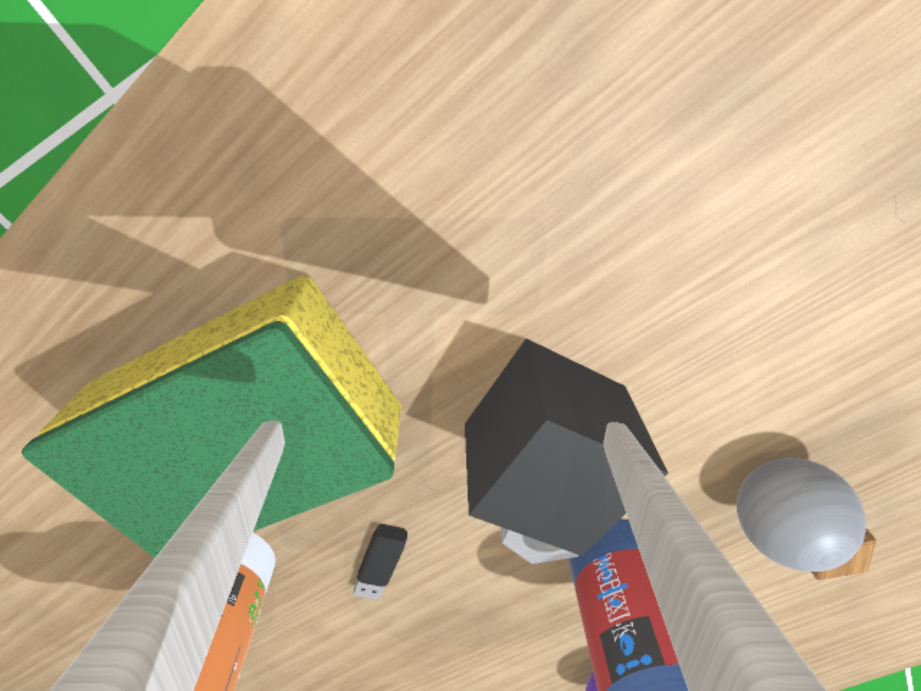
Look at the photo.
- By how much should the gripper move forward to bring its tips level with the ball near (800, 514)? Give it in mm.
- 28 millimeters along the approach axis.
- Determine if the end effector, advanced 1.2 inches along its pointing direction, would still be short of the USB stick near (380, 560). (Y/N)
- Y.
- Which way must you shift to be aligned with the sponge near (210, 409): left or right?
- I'm going with left.
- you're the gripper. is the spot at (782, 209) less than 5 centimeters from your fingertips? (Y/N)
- N.
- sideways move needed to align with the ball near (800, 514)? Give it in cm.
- From here, 11.9 centimeters to the right.
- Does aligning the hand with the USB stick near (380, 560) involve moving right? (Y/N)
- N.
